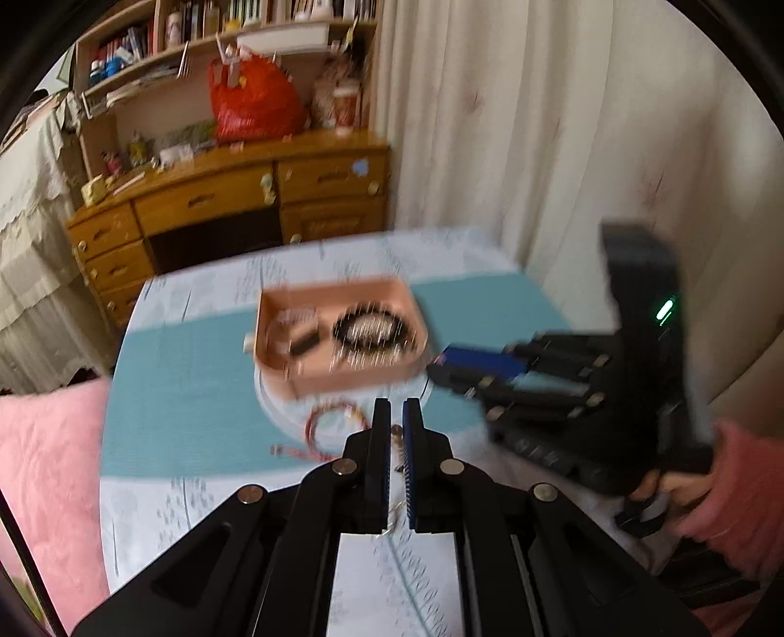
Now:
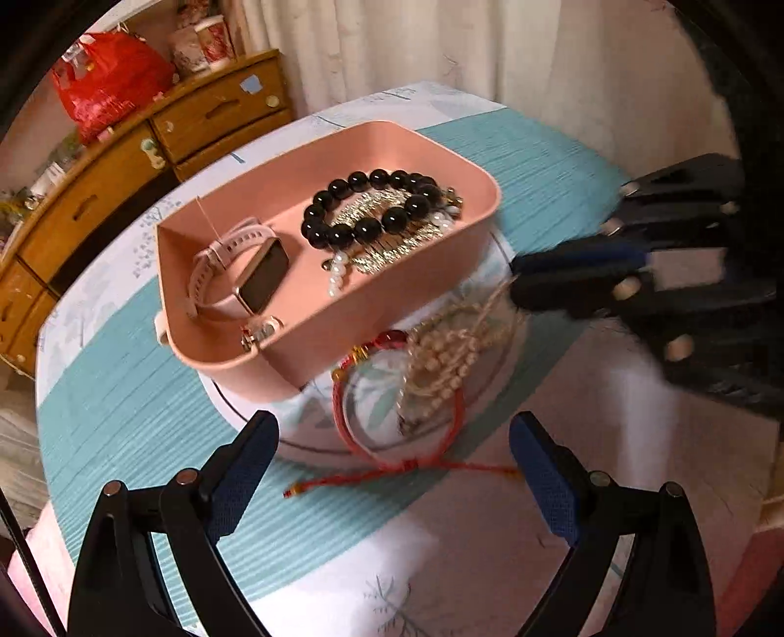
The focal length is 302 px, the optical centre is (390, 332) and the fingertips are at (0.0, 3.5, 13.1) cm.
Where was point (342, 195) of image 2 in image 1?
[362, 314]
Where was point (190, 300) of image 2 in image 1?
[266, 337]
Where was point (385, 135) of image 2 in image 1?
[399, 288]
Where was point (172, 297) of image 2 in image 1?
[259, 331]
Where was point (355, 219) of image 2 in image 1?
[358, 336]
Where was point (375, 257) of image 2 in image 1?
[358, 358]
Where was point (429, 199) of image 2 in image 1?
[399, 335]
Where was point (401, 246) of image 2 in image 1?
[373, 357]
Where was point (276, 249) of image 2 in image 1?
[316, 336]
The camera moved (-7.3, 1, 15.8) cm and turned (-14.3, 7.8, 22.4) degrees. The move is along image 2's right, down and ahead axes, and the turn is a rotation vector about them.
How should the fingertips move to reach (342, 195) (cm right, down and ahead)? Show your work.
Match in image 1: (362, 314)
Lens distortion: too large to triangulate
Depth by eye ≈ 19.2 cm
Right of the camera ≈ -3.3 cm
Down from the camera ≈ -9.5 cm
Offset = (right, down, depth) - fingertips = (-3.3, -9.5, 19.2) - (0.0, 3.5, 13.1) = (-3.3, -13.0, 6.1) cm
Is that point where the fingertips would close? no
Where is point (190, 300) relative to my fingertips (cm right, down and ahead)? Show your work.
Match in image 1: (266, 337)
Lens distortion: too large to triangulate
Depth by eye ≈ 13.7 cm
Right of the camera ≈ -10.8 cm
Down from the camera ≈ -1.7 cm
Offset = (right, down, depth) - fingertips = (-10.8, -1.7, 13.7) - (0.0, 3.5, 13.1) = (-10.8, -5.2, 0.6) cm
Is that point where the fingertips would close? no
